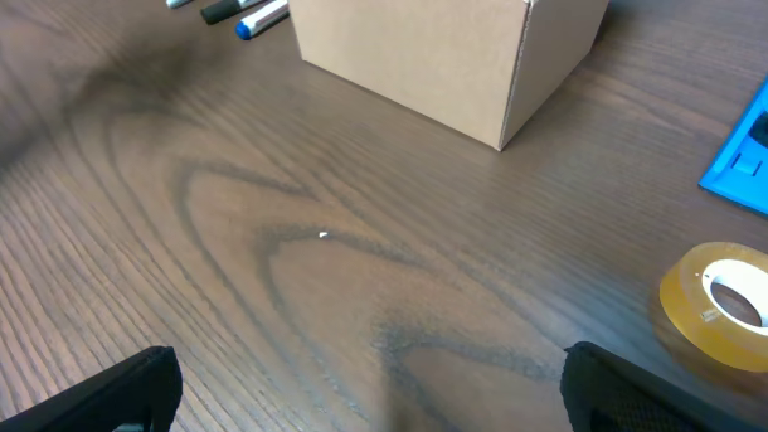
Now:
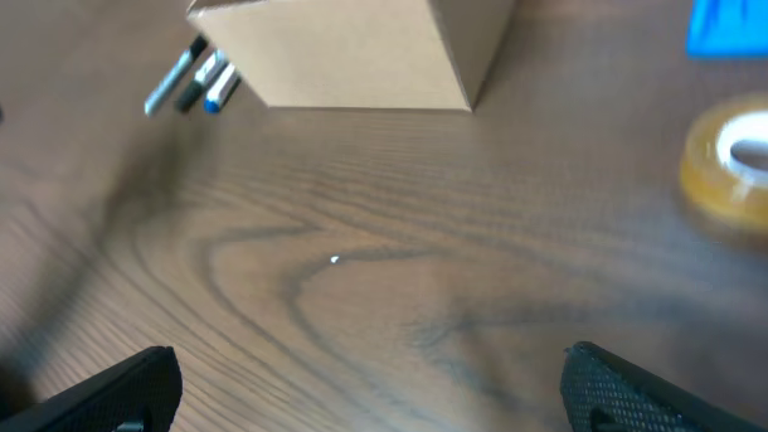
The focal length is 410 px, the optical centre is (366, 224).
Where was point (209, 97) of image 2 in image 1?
[244, 21]
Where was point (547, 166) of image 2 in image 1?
[551, 231]
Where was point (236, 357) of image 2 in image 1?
[186, 290]
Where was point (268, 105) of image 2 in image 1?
[303, 57]
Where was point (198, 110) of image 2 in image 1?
[226, 28]
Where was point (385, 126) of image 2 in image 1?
[414, 130]
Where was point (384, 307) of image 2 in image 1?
[358, 299]
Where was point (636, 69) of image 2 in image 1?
[654, 180]
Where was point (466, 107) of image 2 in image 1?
[497, 147]
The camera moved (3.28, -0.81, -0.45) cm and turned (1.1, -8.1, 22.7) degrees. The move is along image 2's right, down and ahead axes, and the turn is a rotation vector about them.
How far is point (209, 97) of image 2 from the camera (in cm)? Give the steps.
Same point in image 1: (244, 21)
Lens distortion: small
Without the rotation = (244, 21) rotated by (-1.1, 8.1, -22.7) degrees = (241, 87)
Disparity in x = 241 - 209 = 32 px
Pixels from centre = 241 - 366 = -125 px
Depth = (focal length * move right - pixels from centre * move ahead) / disparity = (410 * 3.28 - (-125) * (-0.45)) / 32 = (1344.8 - 56.25) / 32 = 1288.55 / 32 = 40.3 cm
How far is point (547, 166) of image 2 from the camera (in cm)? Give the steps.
Same point in image 1: (551, 231)
Lens distortion: small
Without the rotation = (551, 231) rotated by (-1.1, 8.1, -22.7) degrees = (613, 150)
Disparity in x = 613 - 547 = 66 px
Pixels from centre = 613 - 366 = 247 px
Depth = (focal length * move right - pixels from centre * move ahead) / disparity = (410 * 3.28 - 247 * (-0.45)) / 66 = (1344.8 - (-111.15)) / 66 = 1455.95 / 66 = 22.1 cm
